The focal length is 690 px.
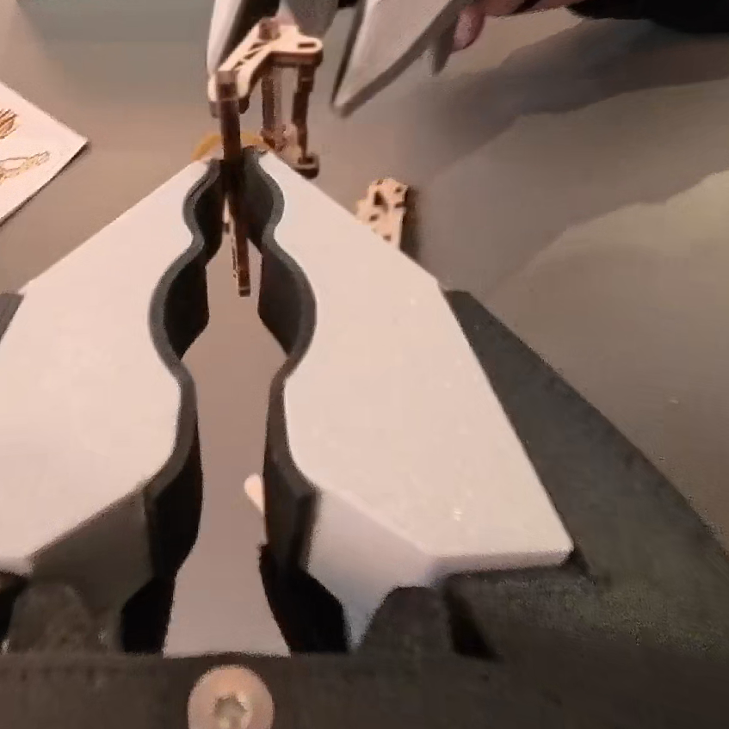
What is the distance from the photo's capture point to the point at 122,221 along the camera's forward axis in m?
0.102

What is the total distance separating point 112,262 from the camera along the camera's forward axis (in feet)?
0.310

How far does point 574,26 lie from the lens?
0.311 metres

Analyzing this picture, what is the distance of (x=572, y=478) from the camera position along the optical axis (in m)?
0.079

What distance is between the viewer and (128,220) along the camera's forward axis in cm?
10.2

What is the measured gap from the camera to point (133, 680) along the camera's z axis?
0.054 meters

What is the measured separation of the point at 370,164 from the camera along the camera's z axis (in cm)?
29.5

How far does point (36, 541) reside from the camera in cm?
6.4
